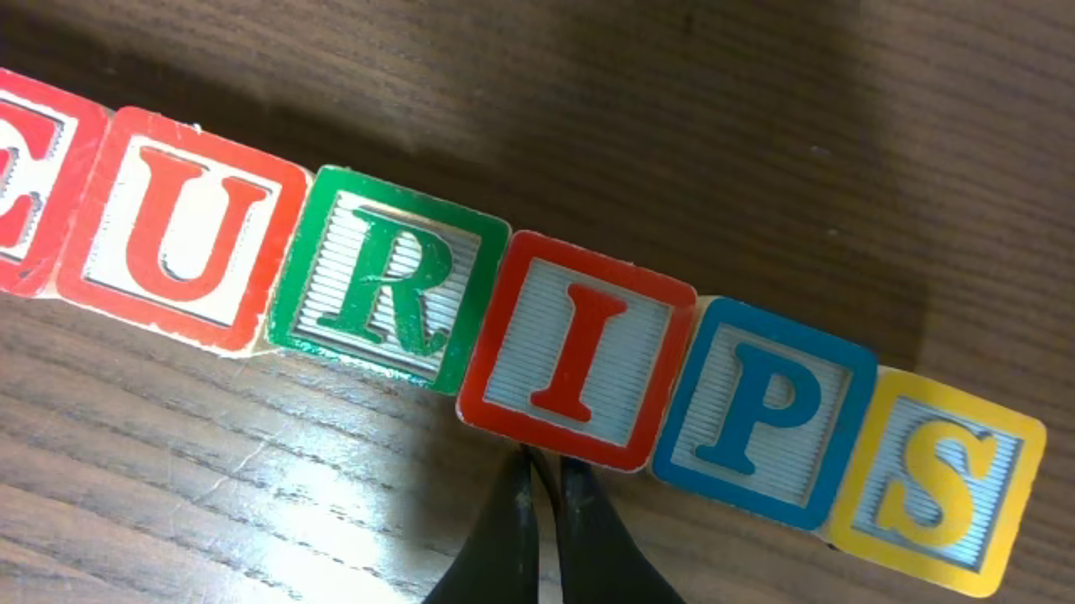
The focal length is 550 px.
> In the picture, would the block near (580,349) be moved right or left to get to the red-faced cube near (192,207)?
left
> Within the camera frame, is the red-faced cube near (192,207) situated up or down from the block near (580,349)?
up
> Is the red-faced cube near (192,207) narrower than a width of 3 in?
yep
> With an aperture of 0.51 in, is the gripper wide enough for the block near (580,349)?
nope
